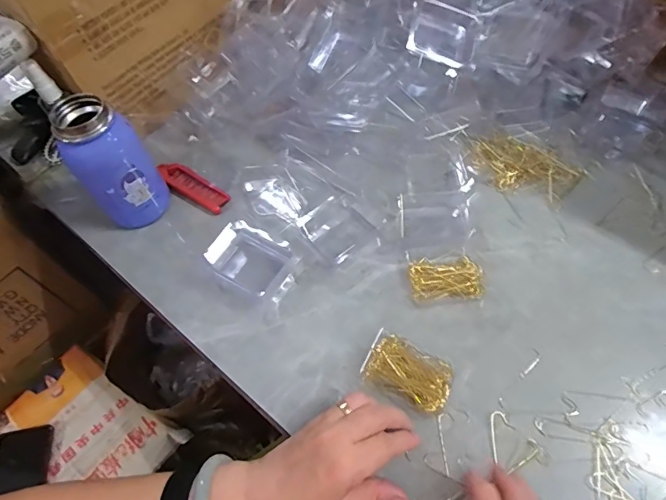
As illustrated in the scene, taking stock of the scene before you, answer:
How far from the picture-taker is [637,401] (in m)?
0.370

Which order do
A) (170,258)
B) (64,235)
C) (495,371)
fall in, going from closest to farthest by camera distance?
(495,371) < (170,258) < (64,235)

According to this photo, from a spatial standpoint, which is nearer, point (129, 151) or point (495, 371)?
point (495, 371)

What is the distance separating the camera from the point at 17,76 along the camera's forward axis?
0.649 metres

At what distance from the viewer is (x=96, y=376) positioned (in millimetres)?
711

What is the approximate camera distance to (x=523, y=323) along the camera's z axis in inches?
16.25

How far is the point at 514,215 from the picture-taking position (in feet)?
1.595

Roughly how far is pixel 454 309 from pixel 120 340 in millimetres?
573

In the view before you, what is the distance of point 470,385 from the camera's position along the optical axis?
38.8cm

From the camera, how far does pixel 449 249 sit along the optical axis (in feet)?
1.534

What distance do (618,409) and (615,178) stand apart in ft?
0.866

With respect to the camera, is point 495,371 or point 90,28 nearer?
point 495,371

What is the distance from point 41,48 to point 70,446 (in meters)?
0.547

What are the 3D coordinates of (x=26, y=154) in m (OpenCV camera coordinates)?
(-0.425, -0.133, 0.609)

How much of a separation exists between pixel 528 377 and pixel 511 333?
0.136 ft

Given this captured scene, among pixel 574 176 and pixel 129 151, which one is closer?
pixel 129 151

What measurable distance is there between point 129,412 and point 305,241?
428mm

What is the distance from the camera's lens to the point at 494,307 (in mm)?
424

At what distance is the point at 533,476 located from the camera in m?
0.344

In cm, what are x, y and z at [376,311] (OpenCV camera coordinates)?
(4.3, 6.1, 43.7)

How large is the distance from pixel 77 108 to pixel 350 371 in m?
0.372

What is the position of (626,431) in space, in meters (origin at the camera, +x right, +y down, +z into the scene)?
(0.239, 0.148, 0.358)

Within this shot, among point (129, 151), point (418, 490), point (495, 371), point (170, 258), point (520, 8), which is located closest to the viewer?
point (418, 490)
